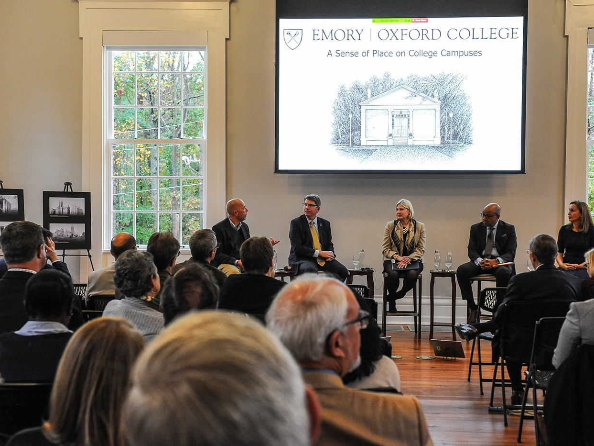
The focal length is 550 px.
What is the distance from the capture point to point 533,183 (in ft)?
22.3

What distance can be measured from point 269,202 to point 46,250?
3404 mm

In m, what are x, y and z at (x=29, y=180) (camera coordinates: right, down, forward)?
(-3.44, -0.55, 7.19)

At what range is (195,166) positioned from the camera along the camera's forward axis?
23.9 ft

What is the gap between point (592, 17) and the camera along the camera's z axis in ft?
21.6

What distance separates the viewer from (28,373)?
1.79 meters

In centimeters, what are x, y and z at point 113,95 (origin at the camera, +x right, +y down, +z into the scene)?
(-241, -167, 730)

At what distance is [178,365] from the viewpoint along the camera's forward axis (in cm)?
54

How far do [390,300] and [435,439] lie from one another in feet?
9.97

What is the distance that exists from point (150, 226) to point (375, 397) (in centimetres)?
651

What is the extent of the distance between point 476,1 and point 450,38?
0.53m

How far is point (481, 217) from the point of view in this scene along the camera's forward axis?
685cm

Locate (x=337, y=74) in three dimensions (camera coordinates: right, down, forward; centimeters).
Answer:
(50, -183, 679)

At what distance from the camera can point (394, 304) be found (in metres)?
6.13

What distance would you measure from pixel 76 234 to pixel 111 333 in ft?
19.9

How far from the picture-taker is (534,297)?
3423mm

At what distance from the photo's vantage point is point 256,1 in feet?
22.9

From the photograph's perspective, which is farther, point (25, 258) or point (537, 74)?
point (537, 74)

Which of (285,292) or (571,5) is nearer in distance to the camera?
(285,292)

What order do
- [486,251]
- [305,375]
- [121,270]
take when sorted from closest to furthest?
1. [305,375]
2. [121,270]
3. [486,251]

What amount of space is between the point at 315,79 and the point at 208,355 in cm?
656

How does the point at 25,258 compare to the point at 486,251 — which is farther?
the point at 486,251

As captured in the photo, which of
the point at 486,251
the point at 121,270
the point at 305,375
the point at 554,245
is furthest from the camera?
the point at 486,251
